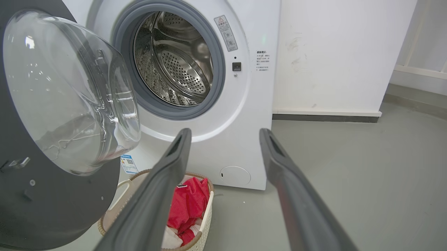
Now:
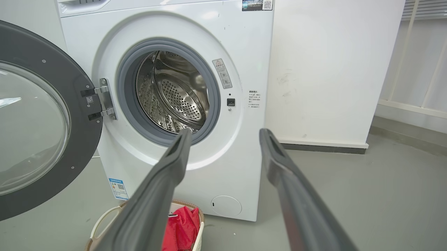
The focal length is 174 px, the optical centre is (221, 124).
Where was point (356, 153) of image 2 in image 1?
[368, 122]
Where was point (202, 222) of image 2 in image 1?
[212, 191]
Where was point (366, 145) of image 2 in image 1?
[379, 113]
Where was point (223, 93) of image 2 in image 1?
[227, 56]
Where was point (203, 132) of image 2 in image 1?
[208, 102]
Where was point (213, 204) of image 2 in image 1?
[222, 175]
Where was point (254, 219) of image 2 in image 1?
[263, 187]
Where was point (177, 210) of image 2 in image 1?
[186, 180]
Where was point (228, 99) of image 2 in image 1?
[233, 64]
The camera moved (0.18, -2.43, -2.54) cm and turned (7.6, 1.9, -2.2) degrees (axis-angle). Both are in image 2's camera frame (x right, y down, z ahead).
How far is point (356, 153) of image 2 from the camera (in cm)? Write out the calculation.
Match in image 1: (368, 122)
Lens distortion: small
With the camera's turn undone = (368, 122) rotated by (-7.6, -1.9, 2.2) degrees = (359, 150)
Shift in x = 359 - 356 = 3 px, too small to triangulate
Depth by eye ~ 107.7 cm
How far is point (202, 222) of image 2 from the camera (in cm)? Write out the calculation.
Match in image 1: (212, 191)
Lens distortion: small
With the camera's turn undone = (212, 191) rotated by (-7.6, -1.9, 2.2) degrees = (202, 219)
Shift in y = 219 - 222 = -3 px, too small to triangulate
Depth by eye ~ 51.1 cm
